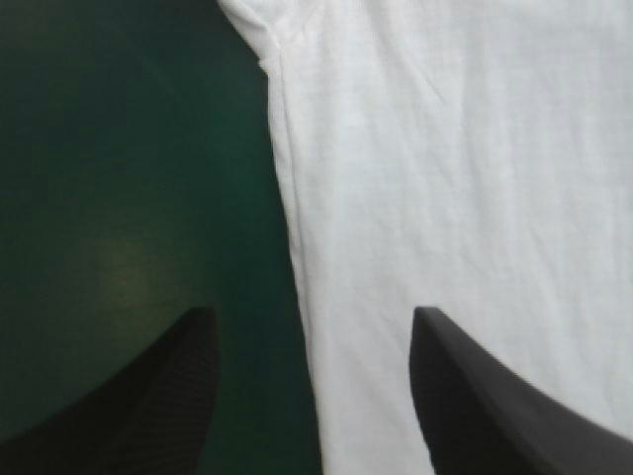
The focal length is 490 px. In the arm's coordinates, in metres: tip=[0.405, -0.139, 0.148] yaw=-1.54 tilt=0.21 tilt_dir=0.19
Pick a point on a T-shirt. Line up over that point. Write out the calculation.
T-shirt: at (451, 136)
Spot straight below the gripper: (322, 268)
Error right in the image: about 0.049 m
Error up in the image: about 0.049 m
Image right, in the arm's axes = (cos(yaw), sin(yaw)) = (cos(-1.54), sin(-1.54)) = (0.031, -1.000)
Image up, in the arm's axes = (-sin(yaw), cos(yaw)) = (1.000, 0.031)
Move = error right * image right + error up * image up = 0.049 * (0.031, -1.000) + 0.049 * (1.000, 0.031) = (0.051, -0.047) m
Goal = tip + move = (0.405, -0.139) + (0.051, -0.047) = (0.456, -0.186) m
Length of the move = sqrt(0.051^2 + (-0.047)^2) = 0.069 m
Lined up before the move (within 0.02 m)? 0.069 >= 0.02, so no
